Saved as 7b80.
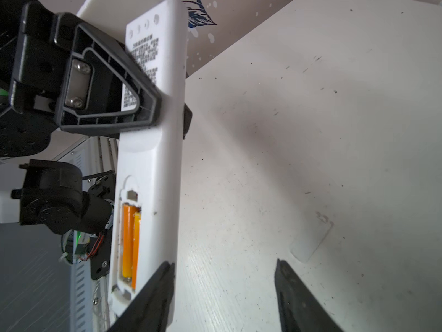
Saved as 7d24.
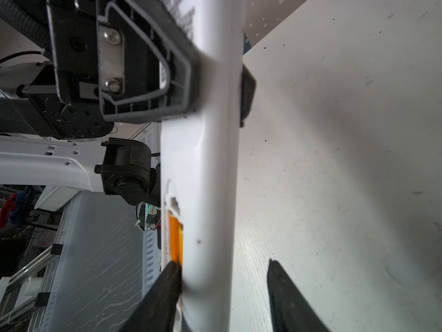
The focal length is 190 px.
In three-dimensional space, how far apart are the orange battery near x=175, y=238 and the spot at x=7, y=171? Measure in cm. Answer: I get 28.6 cm.
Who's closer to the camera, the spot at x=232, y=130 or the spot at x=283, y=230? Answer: The spot at x=232, y=130, it seems.
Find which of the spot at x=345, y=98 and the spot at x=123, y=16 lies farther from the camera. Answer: That would be the spot at x=345, y=98.
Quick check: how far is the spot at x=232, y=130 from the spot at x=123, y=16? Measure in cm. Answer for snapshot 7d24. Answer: 6.5 cm
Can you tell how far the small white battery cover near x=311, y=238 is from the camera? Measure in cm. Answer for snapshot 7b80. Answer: 24.6 cm from the camera.
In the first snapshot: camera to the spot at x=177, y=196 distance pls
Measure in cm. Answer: About 11.3 cm.
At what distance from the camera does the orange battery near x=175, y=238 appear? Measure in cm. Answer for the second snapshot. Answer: I'd estimate 9.0 cm.
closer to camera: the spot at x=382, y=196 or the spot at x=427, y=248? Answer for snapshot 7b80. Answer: It's the spot at x=427, y=248.
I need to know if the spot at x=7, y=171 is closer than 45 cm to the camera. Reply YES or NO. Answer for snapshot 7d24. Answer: YES.
